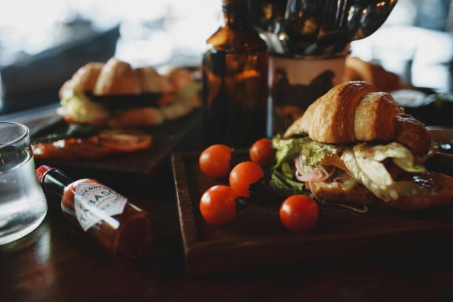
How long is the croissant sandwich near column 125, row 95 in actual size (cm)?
17.8

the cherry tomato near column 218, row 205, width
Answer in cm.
3.0

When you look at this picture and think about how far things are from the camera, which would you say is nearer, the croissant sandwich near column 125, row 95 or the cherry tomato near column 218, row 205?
cherry tomato

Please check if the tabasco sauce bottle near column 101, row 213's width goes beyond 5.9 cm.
no

